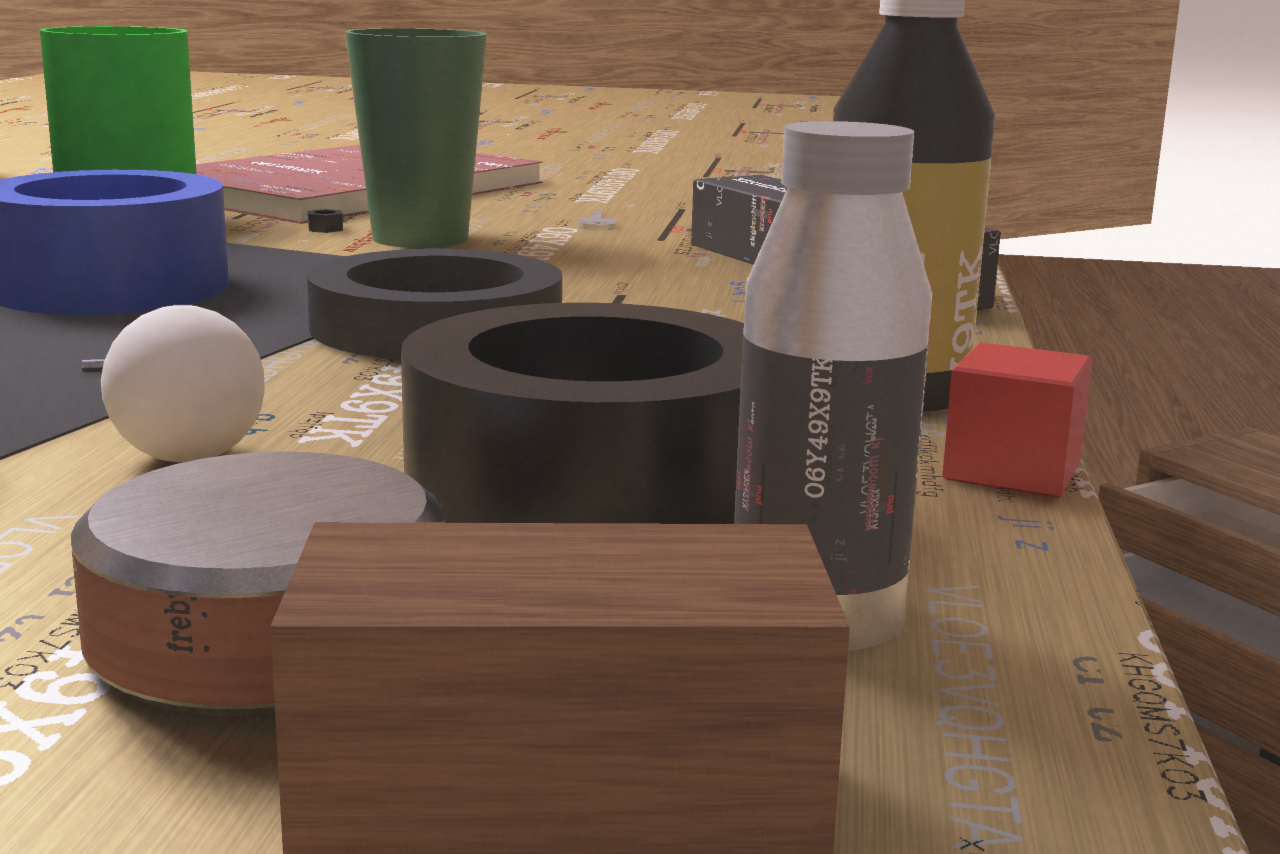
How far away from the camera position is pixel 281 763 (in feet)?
0.870

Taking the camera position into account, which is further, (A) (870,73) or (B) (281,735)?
(A) (870,73)

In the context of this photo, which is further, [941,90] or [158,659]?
[941,90]

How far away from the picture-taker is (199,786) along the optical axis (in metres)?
0.302

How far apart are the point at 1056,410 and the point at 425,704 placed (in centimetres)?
26.8

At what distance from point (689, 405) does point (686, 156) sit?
0.846 metres

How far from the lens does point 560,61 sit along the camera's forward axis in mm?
4156

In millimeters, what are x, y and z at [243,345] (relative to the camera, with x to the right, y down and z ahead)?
(-125, -26, 475)

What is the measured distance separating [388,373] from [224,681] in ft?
0.919

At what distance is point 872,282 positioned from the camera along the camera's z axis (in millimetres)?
342

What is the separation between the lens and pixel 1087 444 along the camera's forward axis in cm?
305.8

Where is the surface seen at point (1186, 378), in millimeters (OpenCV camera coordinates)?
(1287, -114, 3557)

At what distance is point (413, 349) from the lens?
442 mm

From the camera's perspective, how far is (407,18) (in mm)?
3894

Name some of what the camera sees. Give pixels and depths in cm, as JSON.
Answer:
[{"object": "nut", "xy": [325, 220], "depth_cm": 86.6}]

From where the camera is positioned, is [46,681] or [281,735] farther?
[46,681]

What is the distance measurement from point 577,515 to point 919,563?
0.097 m

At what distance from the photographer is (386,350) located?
60.8cm
